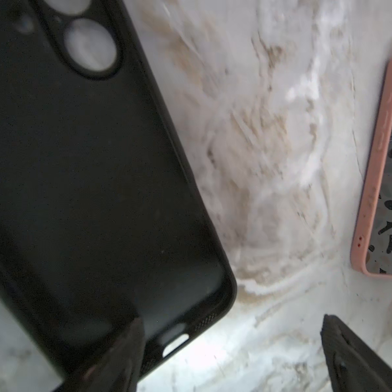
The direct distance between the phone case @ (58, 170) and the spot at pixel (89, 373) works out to 63 millimetres.
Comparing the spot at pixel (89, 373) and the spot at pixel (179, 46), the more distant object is the spot at pixel (179, 46).
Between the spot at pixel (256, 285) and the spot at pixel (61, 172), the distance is 103 millimetres.
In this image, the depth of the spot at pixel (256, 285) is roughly 119 millimetres.
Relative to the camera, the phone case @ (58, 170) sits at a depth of 89 millimetres.
